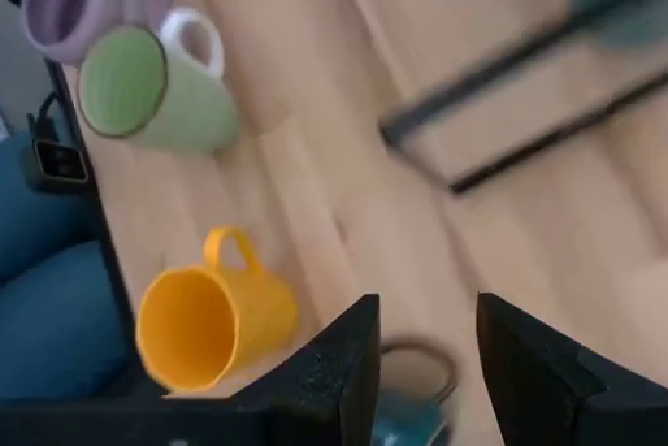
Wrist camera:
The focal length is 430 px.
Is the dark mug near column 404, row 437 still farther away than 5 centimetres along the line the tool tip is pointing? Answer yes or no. yes
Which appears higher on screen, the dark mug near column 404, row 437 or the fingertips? the fingertips
